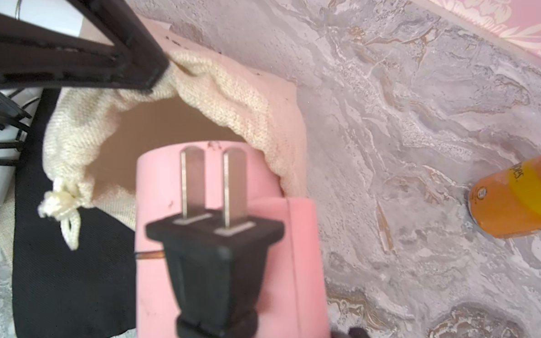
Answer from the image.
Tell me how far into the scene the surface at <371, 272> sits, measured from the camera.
0.309 m.

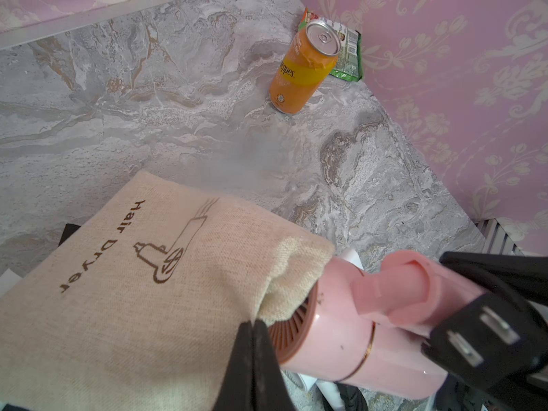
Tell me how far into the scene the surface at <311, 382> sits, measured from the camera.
0.288 m.

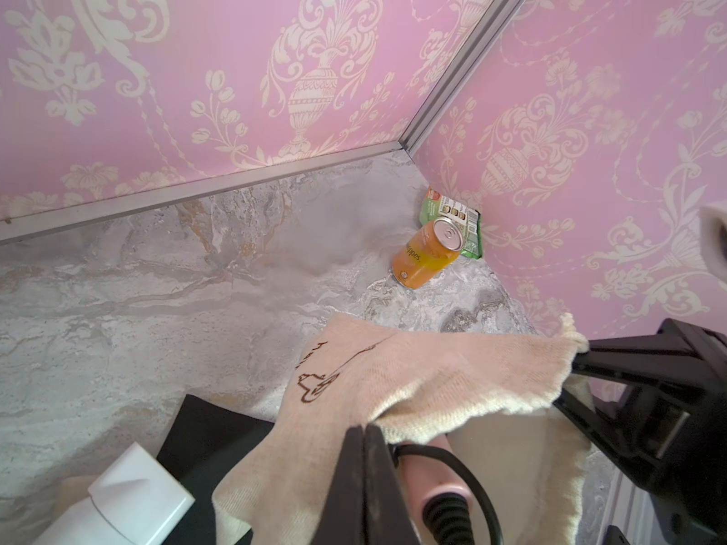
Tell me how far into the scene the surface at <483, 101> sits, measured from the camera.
0.605 m.

